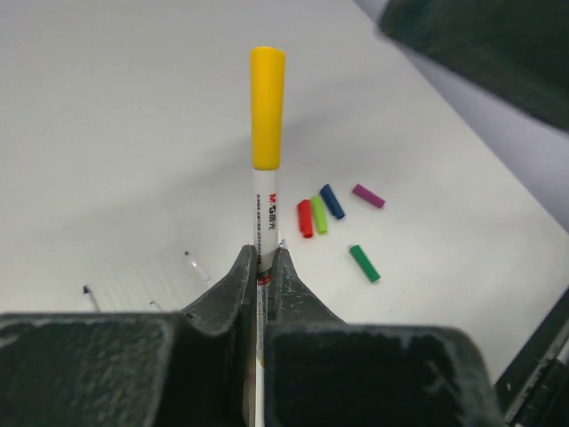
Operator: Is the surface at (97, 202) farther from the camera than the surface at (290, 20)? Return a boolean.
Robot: False
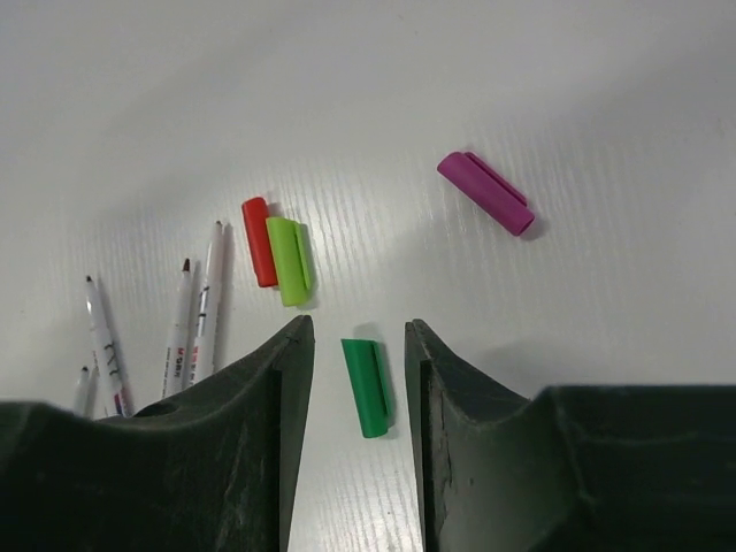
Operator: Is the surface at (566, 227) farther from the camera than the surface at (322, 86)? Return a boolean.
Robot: False
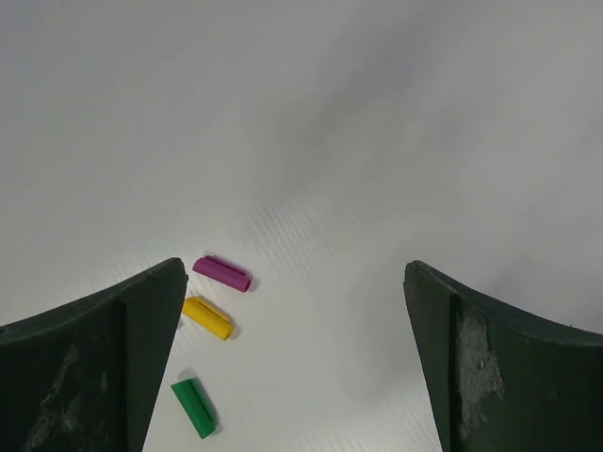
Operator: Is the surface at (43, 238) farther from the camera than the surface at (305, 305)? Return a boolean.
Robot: True
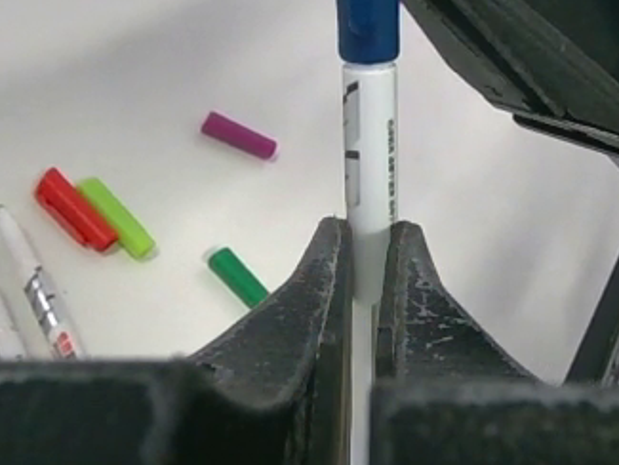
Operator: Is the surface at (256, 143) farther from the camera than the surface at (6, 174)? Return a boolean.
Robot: True
